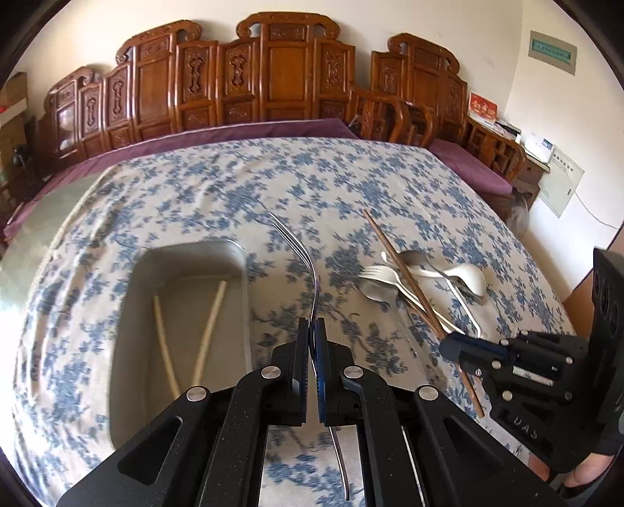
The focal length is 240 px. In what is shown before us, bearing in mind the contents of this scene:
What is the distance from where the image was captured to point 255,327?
0.23 meters

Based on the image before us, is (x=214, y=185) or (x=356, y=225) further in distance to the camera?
(x=214, y=185)

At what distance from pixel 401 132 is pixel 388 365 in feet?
2.45

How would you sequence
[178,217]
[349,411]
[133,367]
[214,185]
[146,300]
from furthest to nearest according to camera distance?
[214,185] > [178,217] > [146,300] > [133,367] > [349,411]

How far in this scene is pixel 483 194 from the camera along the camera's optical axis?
2.761ft

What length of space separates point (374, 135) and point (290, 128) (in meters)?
0.37

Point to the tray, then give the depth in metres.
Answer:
[187, 265], 0.238 metres

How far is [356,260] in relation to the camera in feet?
0.98

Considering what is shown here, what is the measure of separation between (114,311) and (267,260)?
207mm

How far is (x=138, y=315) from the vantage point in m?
0.19

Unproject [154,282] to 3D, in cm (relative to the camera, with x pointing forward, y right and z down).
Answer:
(22.5, -17.4, 1.9)

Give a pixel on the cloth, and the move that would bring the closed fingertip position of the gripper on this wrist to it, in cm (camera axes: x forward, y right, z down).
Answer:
(233,187), offset (25.9, -13.6, -17.2)

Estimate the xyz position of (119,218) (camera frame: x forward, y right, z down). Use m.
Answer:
(0.321, -0.342, -0.083)

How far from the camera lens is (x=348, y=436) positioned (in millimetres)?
164

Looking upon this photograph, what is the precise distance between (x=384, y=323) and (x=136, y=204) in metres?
0.45

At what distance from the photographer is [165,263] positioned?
0.23 m

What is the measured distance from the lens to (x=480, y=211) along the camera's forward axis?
0.43m

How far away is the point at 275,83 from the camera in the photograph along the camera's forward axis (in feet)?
3.05

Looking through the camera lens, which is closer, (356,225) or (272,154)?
(356,225)
